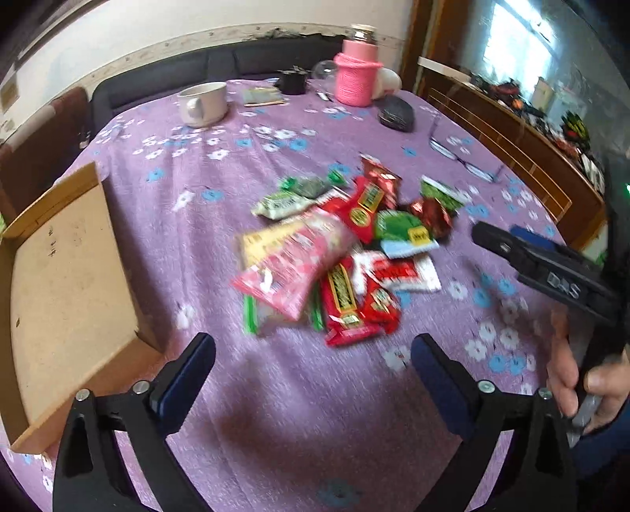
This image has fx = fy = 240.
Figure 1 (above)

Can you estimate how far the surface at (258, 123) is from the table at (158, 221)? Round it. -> Approximately 21 centimeters.
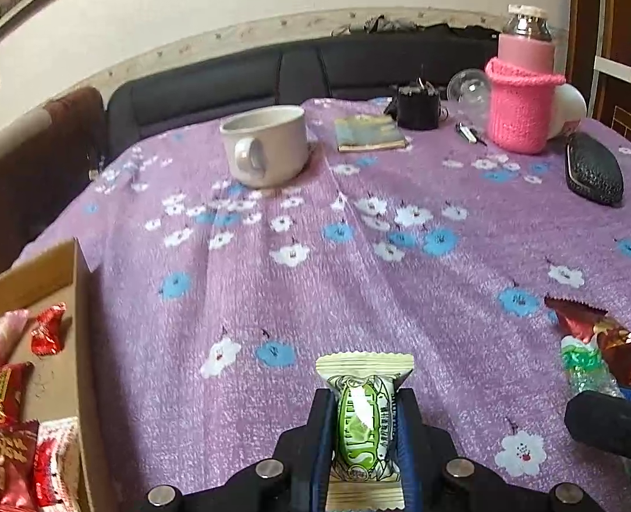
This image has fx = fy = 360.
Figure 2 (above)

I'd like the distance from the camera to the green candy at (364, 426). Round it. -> 10 centimeters, roughly.
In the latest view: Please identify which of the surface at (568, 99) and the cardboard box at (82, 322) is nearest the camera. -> The cardboard box at (82, 322), it seems.
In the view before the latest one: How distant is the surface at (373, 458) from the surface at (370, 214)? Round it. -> They're about 17 centimeters apart.
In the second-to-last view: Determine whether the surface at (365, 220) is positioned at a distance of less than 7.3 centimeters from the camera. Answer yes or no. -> No.
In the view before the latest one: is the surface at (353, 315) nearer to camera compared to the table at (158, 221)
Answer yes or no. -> Yes.
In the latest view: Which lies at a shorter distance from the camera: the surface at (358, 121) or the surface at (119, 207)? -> The surface at (119, 207) is closer to the camera.
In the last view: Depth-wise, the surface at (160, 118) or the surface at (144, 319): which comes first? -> The surface at (144, 319), by the look of it.
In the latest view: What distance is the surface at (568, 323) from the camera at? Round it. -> It's 14 centimeters away.
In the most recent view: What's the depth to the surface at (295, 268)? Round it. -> It's 24 centimeters away.
